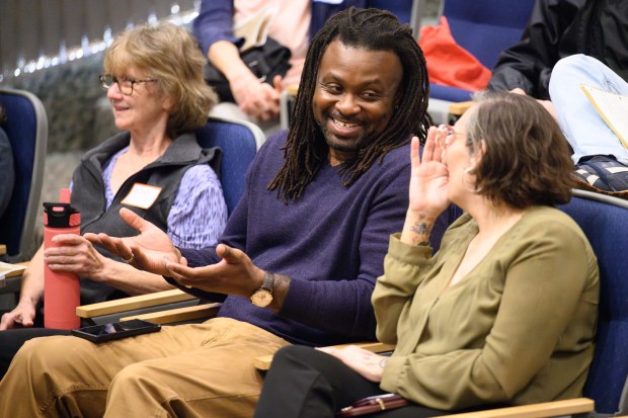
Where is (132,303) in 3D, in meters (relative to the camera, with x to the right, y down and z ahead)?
(-0.47, 0.24, 5.30)

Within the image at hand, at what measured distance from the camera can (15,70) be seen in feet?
33.7

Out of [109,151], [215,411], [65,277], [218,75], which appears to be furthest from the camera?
[218,75]

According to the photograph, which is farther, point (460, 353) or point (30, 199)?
point (30, 199)

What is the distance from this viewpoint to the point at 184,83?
6.43 meters

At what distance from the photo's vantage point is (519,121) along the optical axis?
3.87m

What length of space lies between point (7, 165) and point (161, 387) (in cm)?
295

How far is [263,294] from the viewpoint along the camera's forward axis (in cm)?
439

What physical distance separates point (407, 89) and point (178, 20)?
17.2 feet

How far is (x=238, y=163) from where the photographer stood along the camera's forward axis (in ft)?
20.4

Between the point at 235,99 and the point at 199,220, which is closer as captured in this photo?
the point at 199,220

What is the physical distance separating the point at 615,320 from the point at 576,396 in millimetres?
181

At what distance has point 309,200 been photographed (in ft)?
16.3

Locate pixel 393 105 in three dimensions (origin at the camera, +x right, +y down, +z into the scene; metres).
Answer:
(0.19, -0.25, 4.90)

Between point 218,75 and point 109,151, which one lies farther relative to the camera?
point 218,75

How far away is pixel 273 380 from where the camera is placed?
12.8ft

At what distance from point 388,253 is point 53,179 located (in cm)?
566

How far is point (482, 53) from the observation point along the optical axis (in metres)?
8.30

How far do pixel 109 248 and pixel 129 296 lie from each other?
3.72ft

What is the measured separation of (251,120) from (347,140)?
2.71 meters

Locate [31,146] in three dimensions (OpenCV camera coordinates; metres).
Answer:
(-0.99, -0.22, 7.17)

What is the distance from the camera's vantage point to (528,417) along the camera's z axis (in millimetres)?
3652

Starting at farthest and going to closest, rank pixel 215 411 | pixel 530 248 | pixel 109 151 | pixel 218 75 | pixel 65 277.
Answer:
pixel 218 75, pixel 109 151, pixel 65 277, pixel 215 411, pixel 530 248
